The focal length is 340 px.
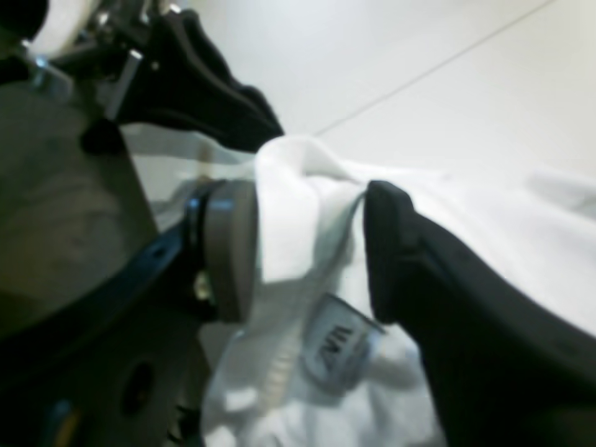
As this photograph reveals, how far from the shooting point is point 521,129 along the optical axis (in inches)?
8.76

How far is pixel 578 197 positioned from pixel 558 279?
6.6cm

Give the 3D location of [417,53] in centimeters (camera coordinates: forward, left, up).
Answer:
(24.3, -8.7, 12.3)

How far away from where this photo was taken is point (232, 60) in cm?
27.5

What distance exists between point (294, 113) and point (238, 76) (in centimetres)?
5.8

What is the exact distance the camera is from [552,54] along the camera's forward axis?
22.3 centimetres

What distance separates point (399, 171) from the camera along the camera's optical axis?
23.3cm

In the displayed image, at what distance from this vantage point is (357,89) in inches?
9.84

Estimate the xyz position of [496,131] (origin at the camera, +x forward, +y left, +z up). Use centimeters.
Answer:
(22.6, -13.4, 6.2)

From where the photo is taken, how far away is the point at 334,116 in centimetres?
25.1

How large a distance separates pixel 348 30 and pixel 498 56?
0.108 m

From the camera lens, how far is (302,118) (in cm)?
25.6

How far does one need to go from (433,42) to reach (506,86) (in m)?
0.060

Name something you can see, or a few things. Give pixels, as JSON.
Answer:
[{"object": "small neck label", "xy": [337, 347]}]

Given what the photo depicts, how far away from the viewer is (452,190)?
0.711 feet
